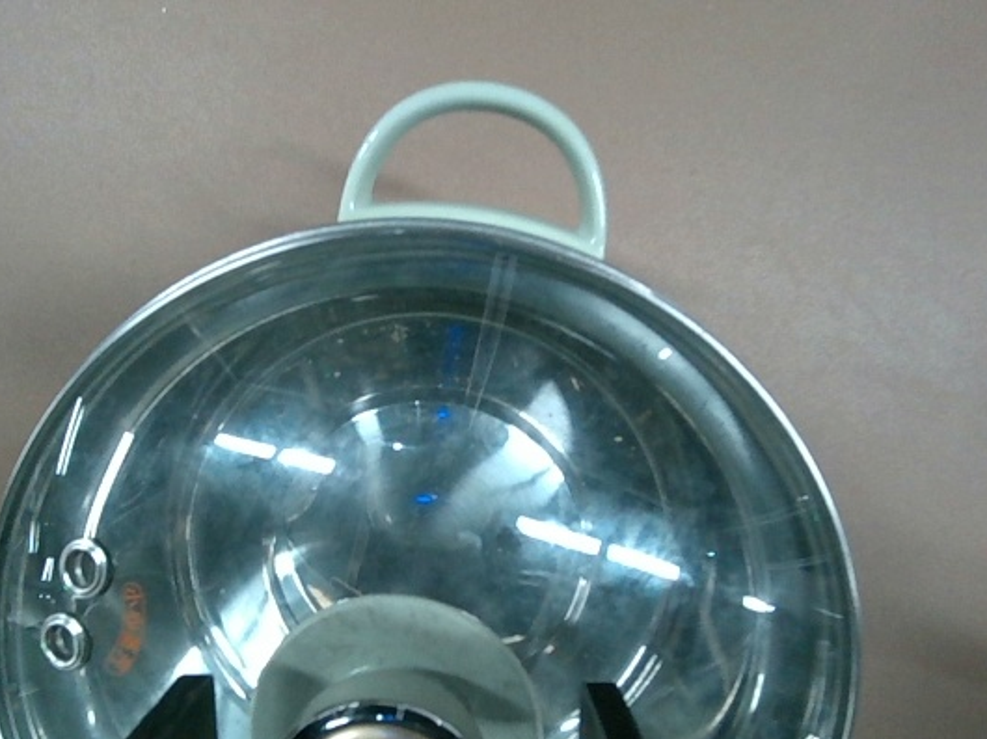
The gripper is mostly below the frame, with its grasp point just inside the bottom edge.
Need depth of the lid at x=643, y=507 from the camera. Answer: Roughly 20.9 centimetres
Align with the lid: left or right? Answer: Right
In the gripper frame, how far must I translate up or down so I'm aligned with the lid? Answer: 4.3 centimetres up
